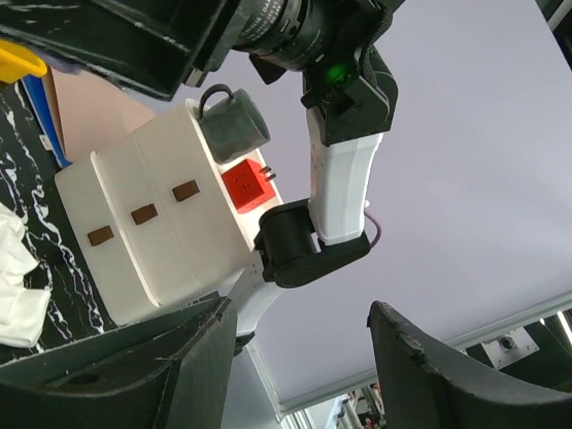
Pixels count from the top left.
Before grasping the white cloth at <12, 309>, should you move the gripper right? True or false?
false
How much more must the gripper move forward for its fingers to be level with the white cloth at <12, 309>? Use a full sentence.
The forward offset of the white cloth at <12, 309> from the gripper's fingertips along the gripper's pointing direction is 15.5 cm.
